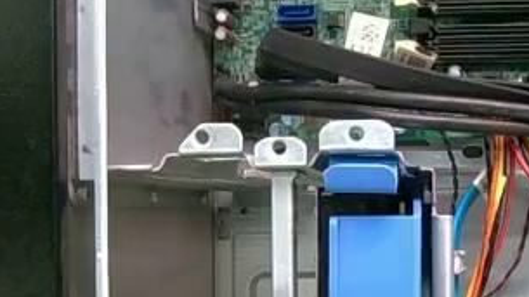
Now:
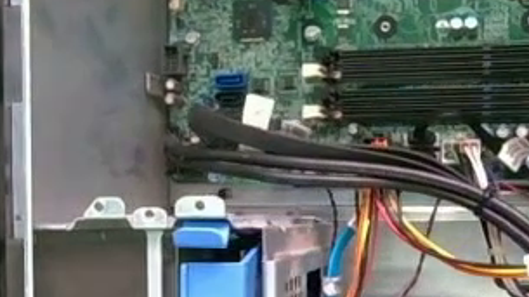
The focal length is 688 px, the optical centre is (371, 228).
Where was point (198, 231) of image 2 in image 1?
[360, 169]
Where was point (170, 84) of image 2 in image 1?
[222, 15]
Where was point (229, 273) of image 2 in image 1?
[398, 230]
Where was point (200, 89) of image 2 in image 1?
[256, 24]
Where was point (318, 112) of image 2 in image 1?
[414, 49]
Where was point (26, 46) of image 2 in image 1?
out of view
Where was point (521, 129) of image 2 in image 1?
out of view
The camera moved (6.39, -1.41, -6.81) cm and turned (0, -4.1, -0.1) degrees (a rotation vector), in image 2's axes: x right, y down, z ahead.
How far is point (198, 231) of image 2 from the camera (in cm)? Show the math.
In image 1: (360, 169)
Lens distortion: small
Without the rotation = (360, 169) rotated by (0, 4.1, 0.1) degrees = (409, 169)
Shift in x = 409 − 198 = 211 px
Pixels from centre = 409 − 371 = 38 px
Depth = (focal length × move right − pixels from centre × move ahead) ÷ shift = (688 × 6.39 − 38 × (-6.81)) ÷ 211 = (4396.32 − (-258.78)) ÷ 211 = 4655.1 ÷ 211 = 22.1 cm
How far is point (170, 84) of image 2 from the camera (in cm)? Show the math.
In image 1: (222, 15)
Lens distortion: small
Without the rotation = (222, 15) rotated by (0, 4.1, 0.1) degrees = (273, 18)
Shift in x = 273 − 170 = 103 px
Pixels from centre = 273 − 371 = -98 px
Depth = (focal length × move right − pixels from centre × move ahead) ÷ shift = (688 × 6.39 − (-98) × (-6.81)) ÷ 103 = (4396.32 − 667.38) ÷ 103 = 3728.94 ÷ 103 = 36.2 cm
